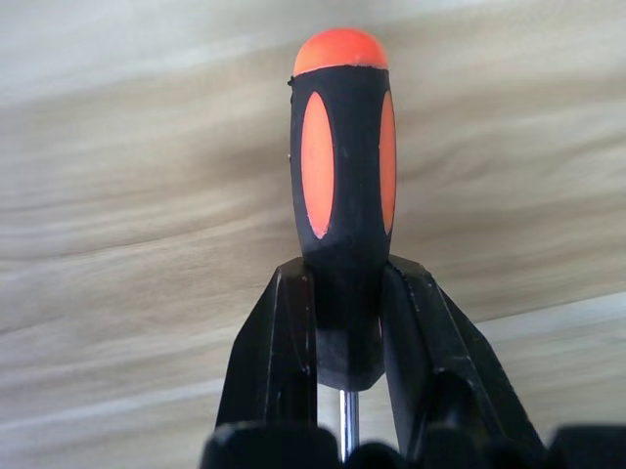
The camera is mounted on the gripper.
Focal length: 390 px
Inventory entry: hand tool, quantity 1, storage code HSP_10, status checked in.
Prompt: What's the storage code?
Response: HSP_10

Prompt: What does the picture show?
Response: A black gripper is holding a black and orange screwdriver by its handle above a light wood-grain surface.

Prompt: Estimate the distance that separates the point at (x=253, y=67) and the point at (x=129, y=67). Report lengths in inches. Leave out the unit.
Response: 2.1

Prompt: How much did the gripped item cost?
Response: I can't tell its price from the photo.

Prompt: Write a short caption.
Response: A screwdriver held between the jaws of a gripper.

